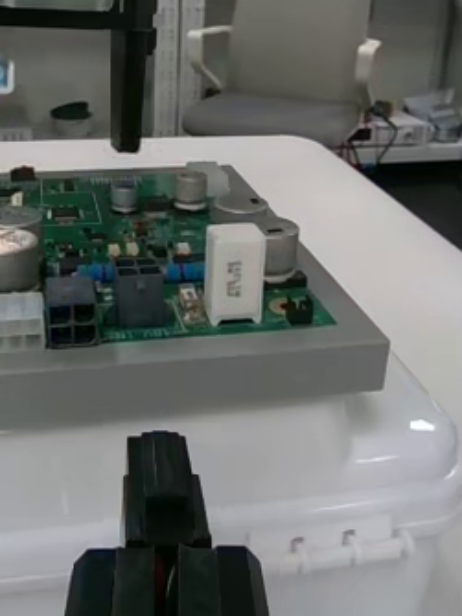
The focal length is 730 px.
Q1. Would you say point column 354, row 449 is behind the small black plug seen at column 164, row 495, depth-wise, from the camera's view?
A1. Yes.

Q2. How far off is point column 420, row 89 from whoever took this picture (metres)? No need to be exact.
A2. 3.33m.

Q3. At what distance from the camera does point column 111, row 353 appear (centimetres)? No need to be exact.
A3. 18cm.

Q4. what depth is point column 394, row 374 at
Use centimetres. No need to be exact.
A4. 24cm.

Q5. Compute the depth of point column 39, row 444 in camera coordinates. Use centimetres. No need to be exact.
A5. 18cm.

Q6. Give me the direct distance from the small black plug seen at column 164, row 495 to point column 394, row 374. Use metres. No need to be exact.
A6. 0.14m.

